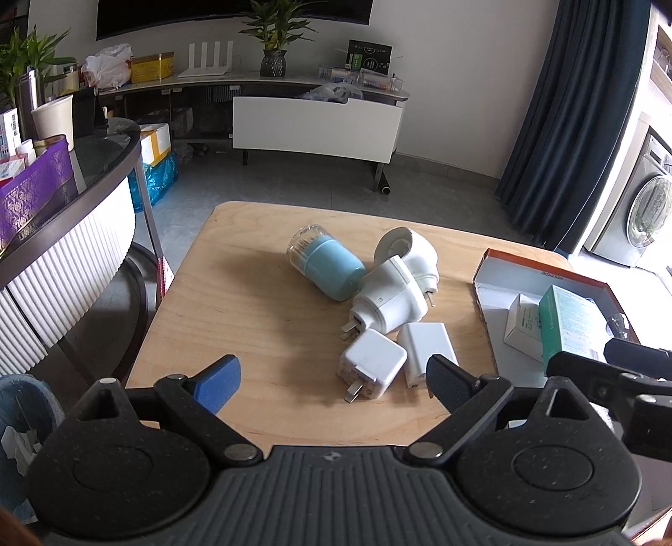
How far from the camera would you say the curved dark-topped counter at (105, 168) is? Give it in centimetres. about 32.9cm
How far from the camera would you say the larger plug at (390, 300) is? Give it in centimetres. about 24.3cm
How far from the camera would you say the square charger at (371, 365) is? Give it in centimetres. about 21.4cm
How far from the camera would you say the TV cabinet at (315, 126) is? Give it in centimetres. about 97.8cm
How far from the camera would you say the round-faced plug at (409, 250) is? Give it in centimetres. about 28.0cm
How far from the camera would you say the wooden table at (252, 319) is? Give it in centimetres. about 26.1cm
